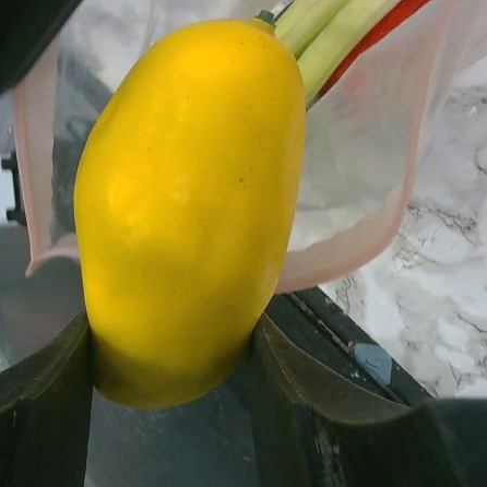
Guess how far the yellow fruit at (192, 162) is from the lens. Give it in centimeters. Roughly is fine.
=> About 10 centimeters
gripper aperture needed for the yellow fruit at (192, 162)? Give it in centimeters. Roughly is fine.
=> About 6 centimeters
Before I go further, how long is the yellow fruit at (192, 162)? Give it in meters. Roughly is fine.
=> About 0.11 meters
